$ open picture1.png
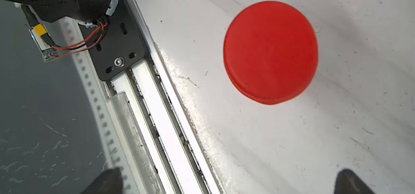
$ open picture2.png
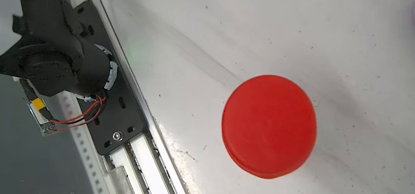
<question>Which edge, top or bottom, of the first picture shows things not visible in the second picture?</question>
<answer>bottom</answer>
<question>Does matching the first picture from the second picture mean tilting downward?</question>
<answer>yes</answer>
